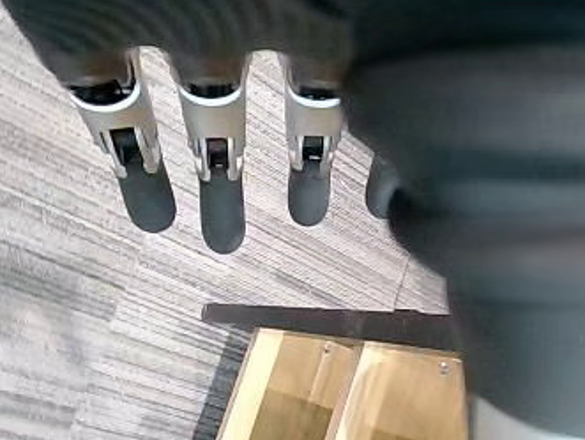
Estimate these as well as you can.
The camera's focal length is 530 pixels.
Who is nearer to the camera, the surface at 80,326 or the surface at 113,80?
The surface at 113,80.
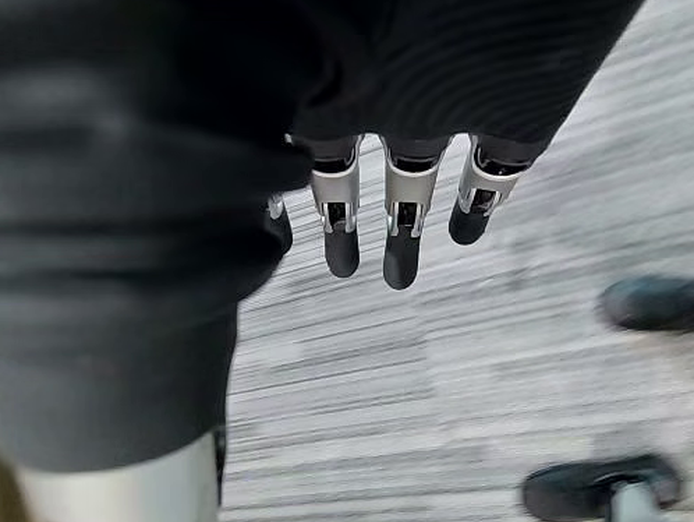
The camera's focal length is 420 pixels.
Who is nearer to the camera, the surface at 204,397 or the surface at 661,324?
The surface at 204,397.
